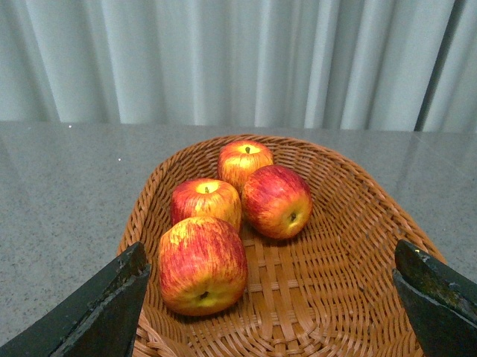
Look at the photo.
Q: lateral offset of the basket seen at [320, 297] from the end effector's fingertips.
Close to 6.1 cm to the right.

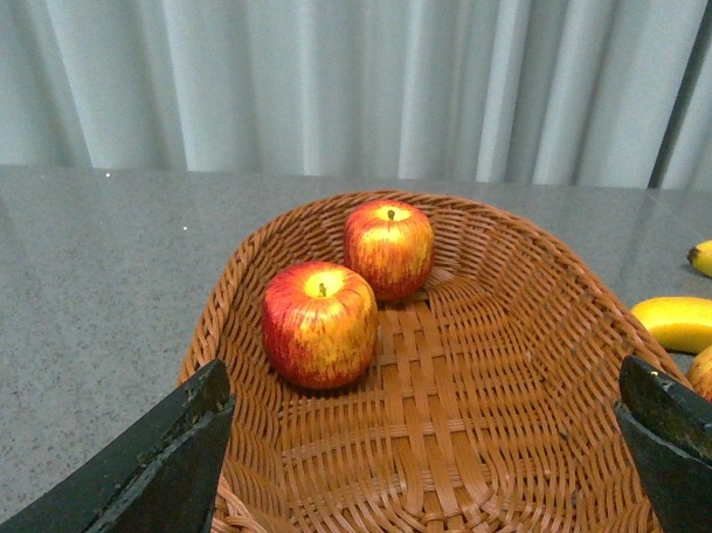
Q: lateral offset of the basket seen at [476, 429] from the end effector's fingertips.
Close to 4.9 cm to the right.

